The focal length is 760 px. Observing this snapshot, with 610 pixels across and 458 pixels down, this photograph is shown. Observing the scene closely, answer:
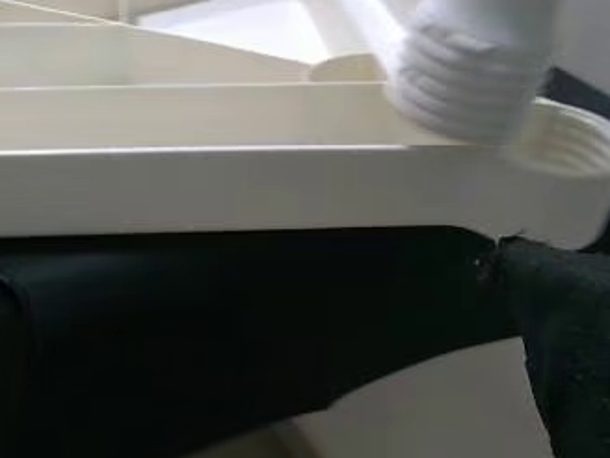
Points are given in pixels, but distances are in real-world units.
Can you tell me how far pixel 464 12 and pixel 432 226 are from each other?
7.8 centimetres

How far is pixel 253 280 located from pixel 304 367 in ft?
0.15

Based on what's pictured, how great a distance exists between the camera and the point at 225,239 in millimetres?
275

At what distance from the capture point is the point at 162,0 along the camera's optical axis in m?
0.46

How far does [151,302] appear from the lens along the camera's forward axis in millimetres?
259

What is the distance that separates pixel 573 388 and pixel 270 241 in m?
0.19

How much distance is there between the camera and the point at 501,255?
0.367ft

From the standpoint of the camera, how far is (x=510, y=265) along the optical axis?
0.350 ft

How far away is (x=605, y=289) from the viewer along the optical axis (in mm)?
86

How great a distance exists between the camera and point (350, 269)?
0.937ft

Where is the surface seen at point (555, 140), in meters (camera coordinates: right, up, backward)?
(0.092, 0.033, -0.295)

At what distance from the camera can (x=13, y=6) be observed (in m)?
0.36

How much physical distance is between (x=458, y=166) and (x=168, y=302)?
111mm

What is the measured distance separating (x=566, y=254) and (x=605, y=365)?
19mm

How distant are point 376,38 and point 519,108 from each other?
140 mm

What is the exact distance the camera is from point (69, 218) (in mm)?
259

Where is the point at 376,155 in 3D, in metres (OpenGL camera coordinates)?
(0.024, 0.026, -0.267)

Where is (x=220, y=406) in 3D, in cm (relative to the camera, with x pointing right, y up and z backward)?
(-3.2, -6.7, -28.8)
